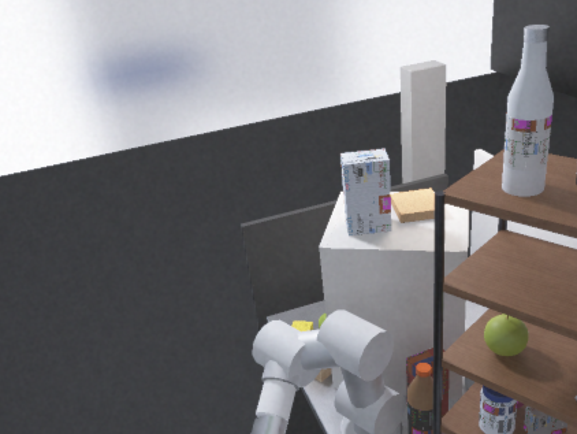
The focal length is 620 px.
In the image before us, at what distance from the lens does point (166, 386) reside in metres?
2.754

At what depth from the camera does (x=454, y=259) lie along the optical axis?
1.276 metres

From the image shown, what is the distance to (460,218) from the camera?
4.562ft

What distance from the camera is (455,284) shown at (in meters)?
1.006

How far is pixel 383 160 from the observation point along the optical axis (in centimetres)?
129.6

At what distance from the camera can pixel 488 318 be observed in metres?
1.173

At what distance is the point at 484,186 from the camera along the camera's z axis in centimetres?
94.6
